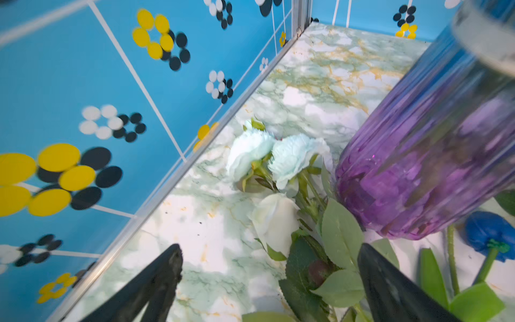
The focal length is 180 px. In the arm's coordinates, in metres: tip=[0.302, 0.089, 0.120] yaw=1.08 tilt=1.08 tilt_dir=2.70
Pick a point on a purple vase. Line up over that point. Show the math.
Purple vase: pixel (418, 167)
Spot straight below the gripper: (274, 268)
Error right in the picture ~ 0.101 m
Error up in the picture ~ 0.047 m
Picture right, in the arm's axes = (cos(yaw), sin(yaw)) = (cos(1.08), sin(1.08)) = (0.471, 0.882)
Picture up, in the arm's axes = (-sin(yaw), cos(yaw)) = (-0.882, 0.471)
Move = error right * picture right + error up * picture up = 0.101 * (0.471, 0.882) + 0.047 * (-0.882, 0.471) = (0.006, 0.111) m
Target = tip + move = (0.302, 0.089) + (0.006, 0.111) = (0.308, 0.200) m
Distance to move = sqrt(0.006**2 + 0.111**2) = 0.111 m
Lined up before moving (within 0.02 m)? 0.111 >= 0.02, so no
